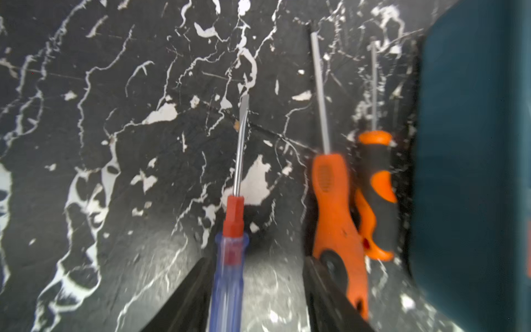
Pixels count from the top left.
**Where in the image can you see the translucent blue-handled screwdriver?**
[233, 218]

